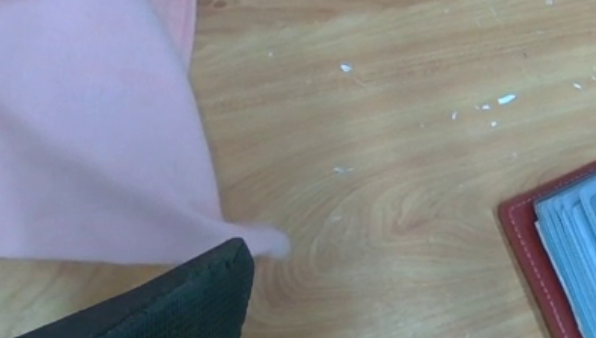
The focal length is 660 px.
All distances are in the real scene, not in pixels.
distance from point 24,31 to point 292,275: 11.0 centimeters.
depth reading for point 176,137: 19.4 centimeters.
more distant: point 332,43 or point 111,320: Point 332,43.
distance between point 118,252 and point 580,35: 21.4 centimeters.
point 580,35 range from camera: 28.1 centimeters.
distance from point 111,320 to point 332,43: 17.1 centimeters.
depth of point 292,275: 23.5 centimeters.
